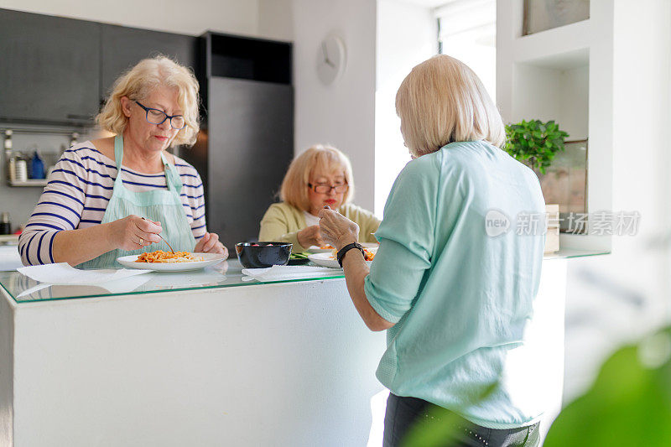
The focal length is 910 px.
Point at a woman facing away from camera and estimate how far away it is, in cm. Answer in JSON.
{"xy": [450, 270], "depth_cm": 200.5}
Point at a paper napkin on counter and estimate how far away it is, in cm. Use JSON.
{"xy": [75, 274], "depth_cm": 220.6}
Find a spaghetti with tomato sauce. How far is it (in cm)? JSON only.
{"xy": [168, 257], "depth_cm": 236.5}
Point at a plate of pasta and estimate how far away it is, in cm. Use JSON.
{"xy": [170, 261], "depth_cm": 232.1}
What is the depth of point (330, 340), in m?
2.331
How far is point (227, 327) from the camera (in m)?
2.188
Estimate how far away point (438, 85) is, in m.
2.047
